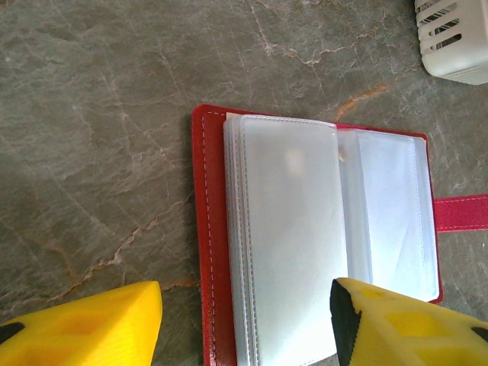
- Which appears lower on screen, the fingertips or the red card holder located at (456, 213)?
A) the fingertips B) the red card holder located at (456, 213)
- A
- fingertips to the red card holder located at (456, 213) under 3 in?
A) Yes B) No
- B
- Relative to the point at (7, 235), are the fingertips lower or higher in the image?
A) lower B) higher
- A
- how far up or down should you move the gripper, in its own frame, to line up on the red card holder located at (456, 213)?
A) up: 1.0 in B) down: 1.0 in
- B
